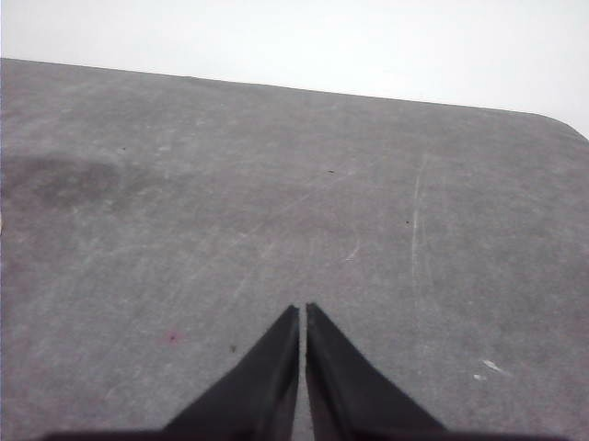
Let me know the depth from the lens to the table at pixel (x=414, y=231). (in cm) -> 36.9
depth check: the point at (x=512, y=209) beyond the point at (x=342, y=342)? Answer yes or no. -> yes
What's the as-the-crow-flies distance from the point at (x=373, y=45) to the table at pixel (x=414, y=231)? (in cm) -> 39.6
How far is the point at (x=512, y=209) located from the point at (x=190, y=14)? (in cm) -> 53.7
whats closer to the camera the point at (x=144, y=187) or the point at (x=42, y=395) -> point at (x=42, y=395)
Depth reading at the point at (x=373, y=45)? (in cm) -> 64.9
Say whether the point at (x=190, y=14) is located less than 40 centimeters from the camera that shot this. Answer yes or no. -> no
